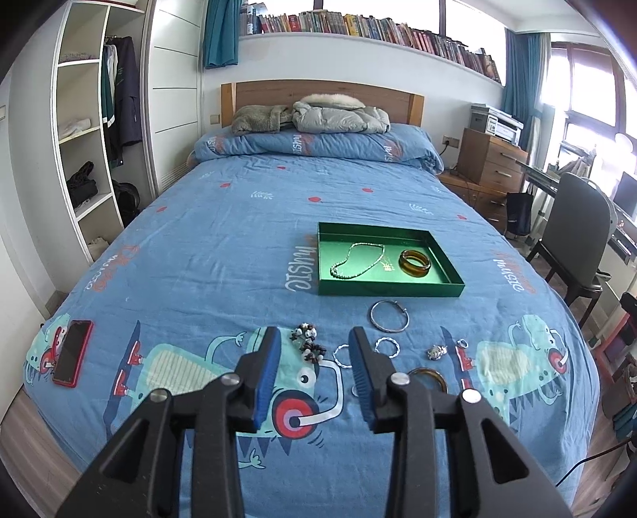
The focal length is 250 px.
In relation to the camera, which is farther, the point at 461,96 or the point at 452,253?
the point at 461,96

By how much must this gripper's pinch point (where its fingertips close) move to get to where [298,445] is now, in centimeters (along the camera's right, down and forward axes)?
(-2.1, 18.5, 11.5)

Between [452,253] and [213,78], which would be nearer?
[452,253]

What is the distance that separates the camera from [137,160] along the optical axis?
111.7 centimetres

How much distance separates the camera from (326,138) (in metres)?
1.281

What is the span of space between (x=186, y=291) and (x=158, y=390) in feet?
1.366

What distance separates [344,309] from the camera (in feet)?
1.374

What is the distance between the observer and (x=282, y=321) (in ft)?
1.284

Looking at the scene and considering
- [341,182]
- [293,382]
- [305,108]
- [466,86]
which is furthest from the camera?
[466,86]

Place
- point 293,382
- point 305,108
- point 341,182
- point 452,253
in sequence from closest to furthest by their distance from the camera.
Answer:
point 293,382 → point 452,253 → point 341,182 → point 305,108

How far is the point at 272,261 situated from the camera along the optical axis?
511mm

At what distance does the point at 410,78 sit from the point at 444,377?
2058mm

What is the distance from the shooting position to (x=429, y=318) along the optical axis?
40.3 centimetres

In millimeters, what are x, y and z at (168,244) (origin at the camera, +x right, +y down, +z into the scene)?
(-387, -63, 558)

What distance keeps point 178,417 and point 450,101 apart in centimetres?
233.6

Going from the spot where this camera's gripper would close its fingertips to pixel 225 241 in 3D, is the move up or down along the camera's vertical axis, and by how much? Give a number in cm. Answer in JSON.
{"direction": "up", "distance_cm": 10.2}

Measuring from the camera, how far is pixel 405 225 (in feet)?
2.294

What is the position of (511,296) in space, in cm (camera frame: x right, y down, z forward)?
(48.1, 6.9, 45.3)

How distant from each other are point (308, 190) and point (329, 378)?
69.9 centimetres

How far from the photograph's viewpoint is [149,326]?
1.184 feet

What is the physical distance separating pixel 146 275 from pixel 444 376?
24.46 inches

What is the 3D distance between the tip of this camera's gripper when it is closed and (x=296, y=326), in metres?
0.264

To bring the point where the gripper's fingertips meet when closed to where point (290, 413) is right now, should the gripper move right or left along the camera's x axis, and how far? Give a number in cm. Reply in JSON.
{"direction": "left", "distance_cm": 3.3}

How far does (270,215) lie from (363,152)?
0.919 metres

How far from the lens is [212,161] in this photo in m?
1.234

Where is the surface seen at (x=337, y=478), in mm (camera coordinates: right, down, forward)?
(27, 253, 213)

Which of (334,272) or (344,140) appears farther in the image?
(344,140)
